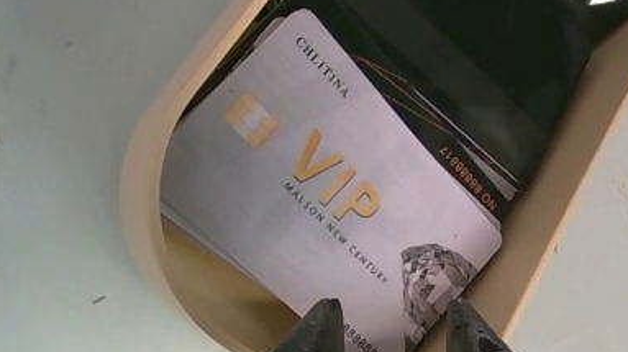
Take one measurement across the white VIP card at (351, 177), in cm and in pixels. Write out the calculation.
Physical span ~ 5.4 cm
Edges: (257, 279), (402, 123)
Apparent span = sqrt((402 - 257)**2 + (279 - 123)**2) = 213 px
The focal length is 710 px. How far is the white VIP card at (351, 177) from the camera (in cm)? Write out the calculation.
Depth = focal length * physical span / apparent span = 710 * 5.4 / 213 = 18.0 cm
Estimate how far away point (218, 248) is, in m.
0.164
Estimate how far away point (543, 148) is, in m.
0.209
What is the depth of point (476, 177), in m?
0.196
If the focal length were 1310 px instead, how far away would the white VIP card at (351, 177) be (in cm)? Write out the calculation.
Depth = focal length * physical span / apparent span = 1310 * 5.4 / 213 = 33.2 cm
